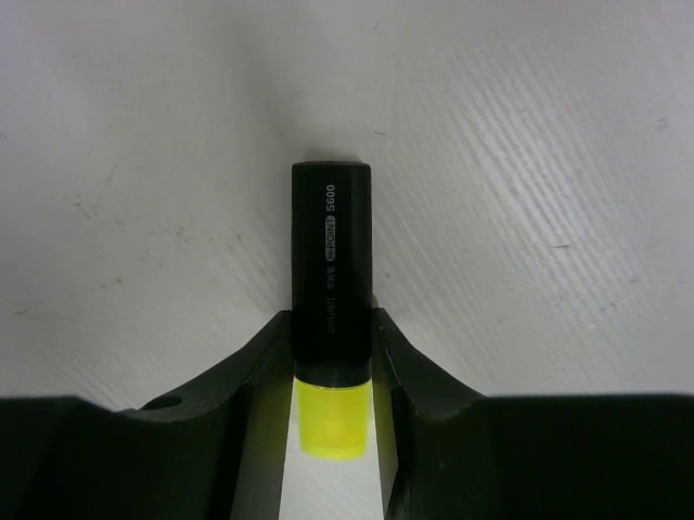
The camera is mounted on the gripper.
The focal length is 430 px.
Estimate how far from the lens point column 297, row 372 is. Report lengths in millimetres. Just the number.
142

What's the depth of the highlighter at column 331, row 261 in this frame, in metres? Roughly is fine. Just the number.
0.13

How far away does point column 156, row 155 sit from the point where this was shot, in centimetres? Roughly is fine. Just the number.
13

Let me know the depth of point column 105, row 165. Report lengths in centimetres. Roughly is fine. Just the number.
14

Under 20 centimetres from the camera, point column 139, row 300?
Yes

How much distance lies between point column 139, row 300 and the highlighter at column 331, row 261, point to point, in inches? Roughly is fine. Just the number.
3

